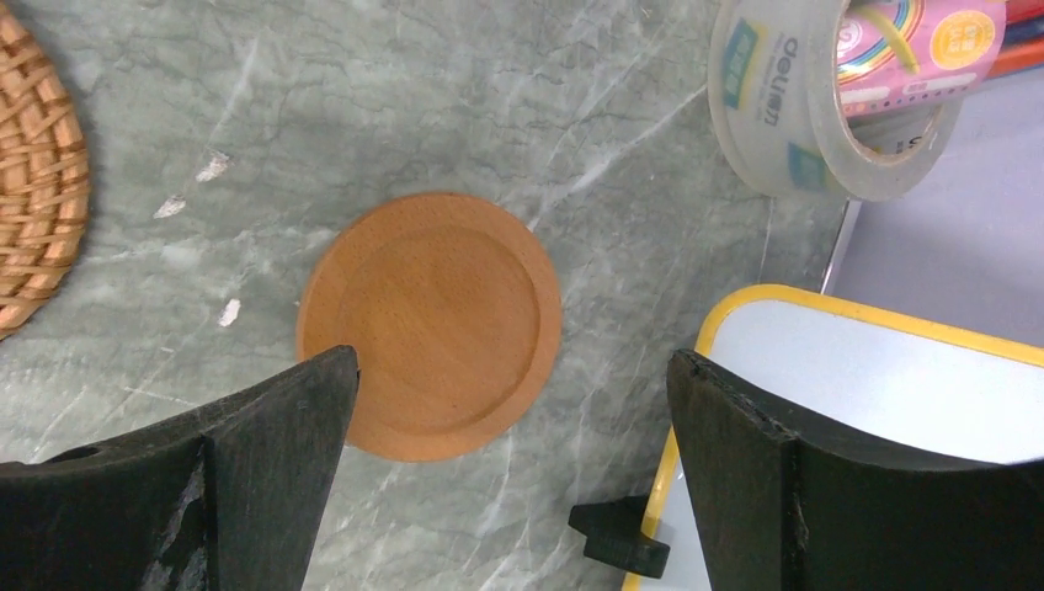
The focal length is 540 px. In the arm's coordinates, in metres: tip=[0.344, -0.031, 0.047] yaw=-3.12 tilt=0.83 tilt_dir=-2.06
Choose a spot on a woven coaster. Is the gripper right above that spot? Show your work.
Woven coaster: pixel (44, 187)
Going straight down, the gripper lands at: (466, 333)
Offset right in the image ~ -0.104 m
Offset up in the image ~ 0.047 m
Image right, in the arm's axes = (cos(yaw), sin(yaw)) = (cos(-3.12), sin(-3.12)) = (-1.000, -0.022)
Image up, in the arm's axes = (-sin(yaw), cos(yaw)) = (0.022, -1.000)
Move = offset right * image right + offset up * image up = -0.104 * (-1.000, -0.022) + 0.047 * (0.022, -1.000) = (0.105, -0.045) m
Goal = tip + move = (0.344, -0.031) + (0.105, -0.045) = (0.449, -0.076) m
Distance to move = sqrt(0.105**2 + (-0.045)**2) = 0.114 m
Lined up (within 0.02 m)? 0.114 >= 0.02, so no
